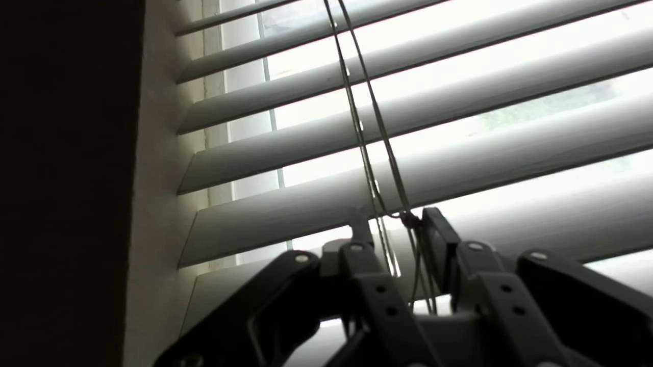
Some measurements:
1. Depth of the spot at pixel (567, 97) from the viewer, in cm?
21.3
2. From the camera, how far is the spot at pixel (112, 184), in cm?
18.3
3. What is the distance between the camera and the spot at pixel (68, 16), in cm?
24.4
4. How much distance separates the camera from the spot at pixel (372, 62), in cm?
23.9
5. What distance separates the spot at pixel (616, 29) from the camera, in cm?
22.1
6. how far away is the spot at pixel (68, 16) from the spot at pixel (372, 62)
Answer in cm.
20.0
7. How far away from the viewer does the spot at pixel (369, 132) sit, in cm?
21.9
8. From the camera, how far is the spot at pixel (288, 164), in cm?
21.9
